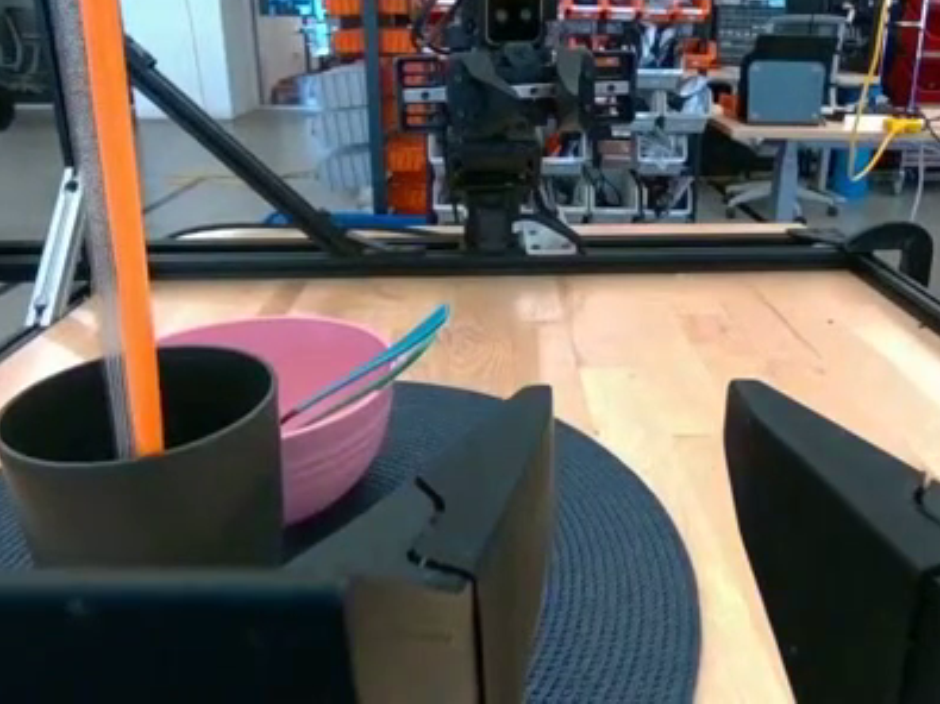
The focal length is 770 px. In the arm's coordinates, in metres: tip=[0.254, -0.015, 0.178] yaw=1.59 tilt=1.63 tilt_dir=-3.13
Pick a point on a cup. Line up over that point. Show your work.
Cup: at (134, 472)
Spot straight below the gripper: below the image
Error right in the image ≈ -0.123 m
Error up in the image ≈ 0.078 m
Image right, in the arm's axes = (cos(yaw), sin(yaw)) = (cos(1.59), sin(1.59)) = (-0.019, 1.000)
Image up, in the arm's axes = (-sin(yaw), cos(yaw)) = (-1.000, -0.019)
Move = error right × image right + error up × image up = -0.123 × (-0.019, 1.000) + 0.078 × (-1.000, -0.019) = (-0.076, -0.124) m
Goal = tip + move = (0.254, -0.015) + (-0.076, -0.124) = (0.178, -0.139) m
Length of the move = √((-0.076)² + (-0.124)²) = 0.145 m
Lined up to begin with (within 0.02 m)? 0.145 ≥ 0.02, so no
